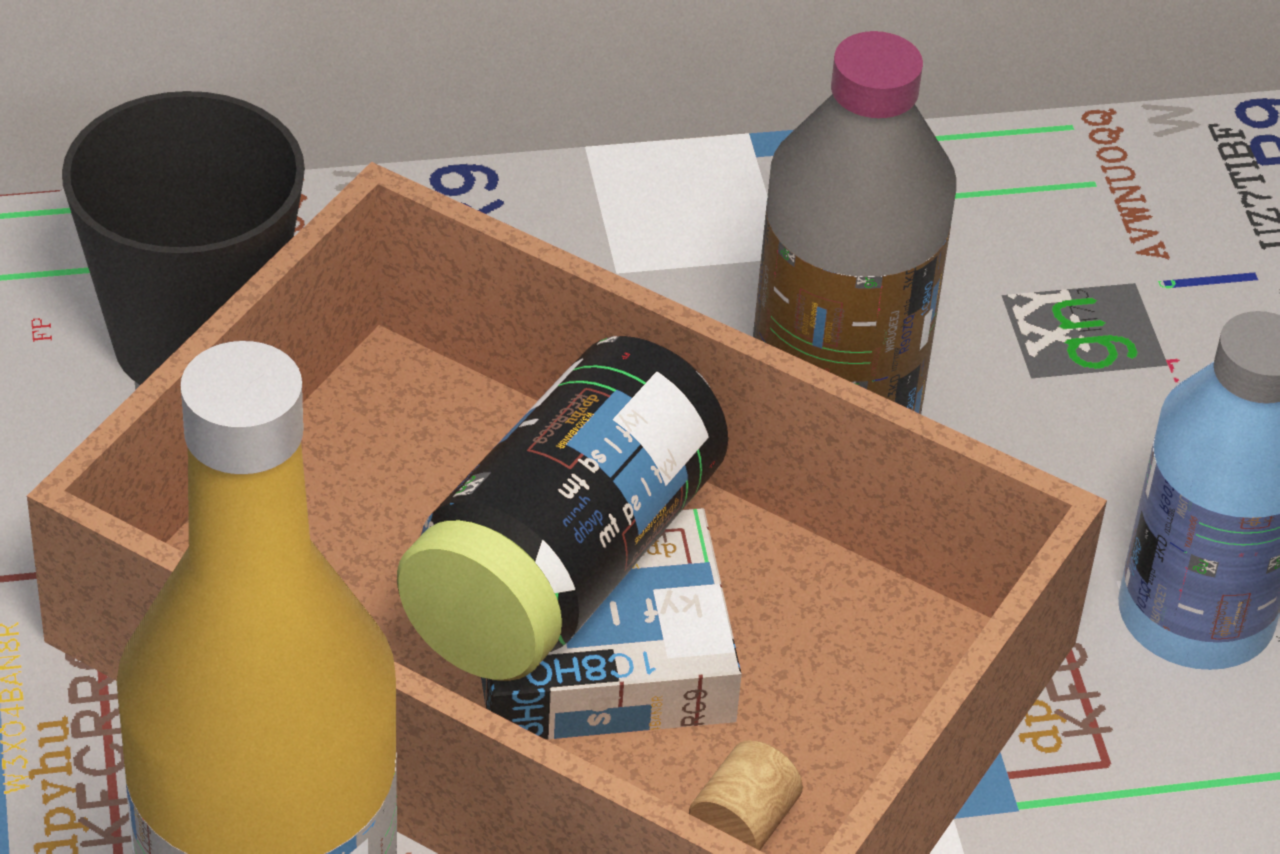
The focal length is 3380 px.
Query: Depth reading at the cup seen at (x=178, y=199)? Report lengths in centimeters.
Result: 126.8 cm.
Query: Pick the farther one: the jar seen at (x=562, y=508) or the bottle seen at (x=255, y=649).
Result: The jar.
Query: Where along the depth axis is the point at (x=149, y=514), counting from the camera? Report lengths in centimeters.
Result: 118.1 cm.
